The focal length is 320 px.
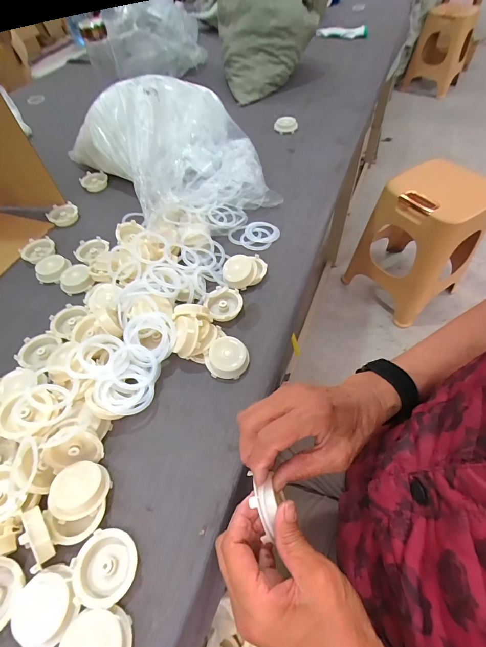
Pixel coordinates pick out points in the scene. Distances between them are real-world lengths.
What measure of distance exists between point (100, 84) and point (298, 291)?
36.64 inches

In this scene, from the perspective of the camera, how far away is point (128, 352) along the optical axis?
41.6cm

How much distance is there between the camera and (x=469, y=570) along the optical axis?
0.181 meters

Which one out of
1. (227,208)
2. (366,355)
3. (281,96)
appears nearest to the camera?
(227,208)

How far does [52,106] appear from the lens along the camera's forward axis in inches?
43.89

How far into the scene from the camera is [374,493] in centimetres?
26.7

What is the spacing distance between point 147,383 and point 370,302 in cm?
118.5

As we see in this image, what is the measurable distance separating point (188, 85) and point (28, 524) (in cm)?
82.1

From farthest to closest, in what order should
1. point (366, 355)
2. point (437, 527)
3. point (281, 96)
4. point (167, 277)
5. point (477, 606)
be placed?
point (366, 355) > point (281, 96) > point (167, 277) > point (437, 527) > point (477, 606)

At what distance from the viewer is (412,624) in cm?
22.0

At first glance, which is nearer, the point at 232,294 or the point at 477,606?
the point at 477,606

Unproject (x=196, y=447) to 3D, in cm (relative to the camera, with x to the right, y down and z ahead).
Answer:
(-5.4, 14.3, 37.2)

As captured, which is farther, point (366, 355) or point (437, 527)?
point (366, 355)

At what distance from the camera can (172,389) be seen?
423 mm

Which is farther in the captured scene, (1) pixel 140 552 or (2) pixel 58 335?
(2) pixel 58 335

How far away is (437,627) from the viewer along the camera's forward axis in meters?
0.202

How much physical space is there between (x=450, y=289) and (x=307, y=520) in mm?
1243

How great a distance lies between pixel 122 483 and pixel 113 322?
0.202 meters

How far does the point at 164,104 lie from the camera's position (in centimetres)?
70.2

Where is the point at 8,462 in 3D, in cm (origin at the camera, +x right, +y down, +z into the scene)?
(-25.0, 14.9, 34.6)

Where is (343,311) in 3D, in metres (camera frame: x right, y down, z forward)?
(0.428, -0.051, 1.378)

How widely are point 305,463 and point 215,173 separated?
1.999 feet

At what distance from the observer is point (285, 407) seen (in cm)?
27.6
